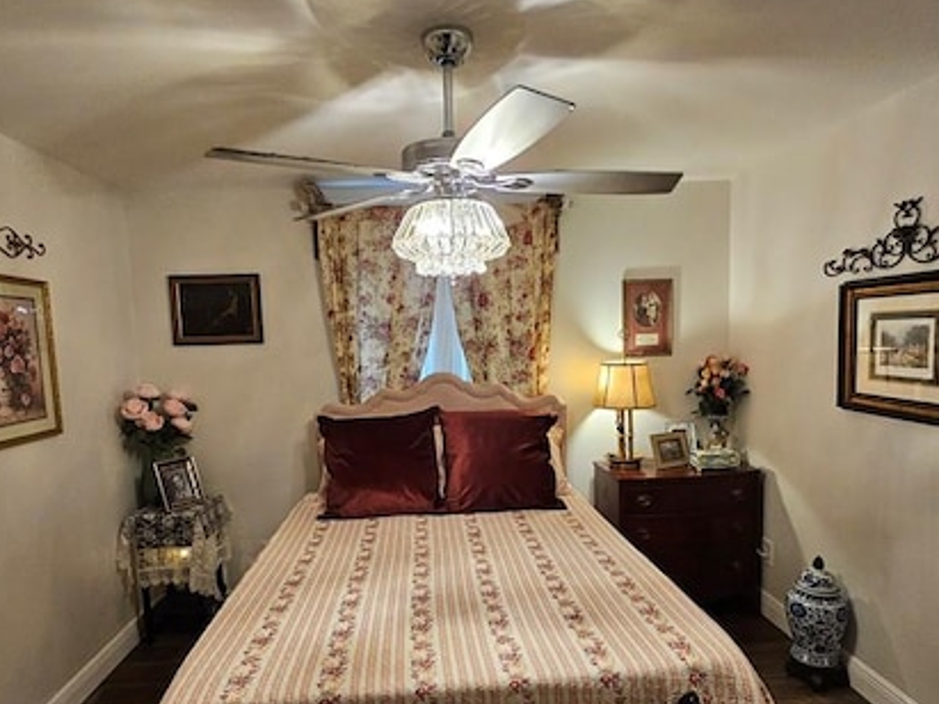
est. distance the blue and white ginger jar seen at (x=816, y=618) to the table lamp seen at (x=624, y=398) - 1.29 m
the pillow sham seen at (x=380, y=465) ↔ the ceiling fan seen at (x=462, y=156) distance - 1.63 m
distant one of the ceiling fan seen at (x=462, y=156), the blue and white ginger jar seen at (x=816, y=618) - the blue and white ginger jar
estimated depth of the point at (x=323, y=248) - 3.85 m
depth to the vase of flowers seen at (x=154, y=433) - 3.73 m
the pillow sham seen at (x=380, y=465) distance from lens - 3.42 m
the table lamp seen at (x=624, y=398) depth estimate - 3.73 m
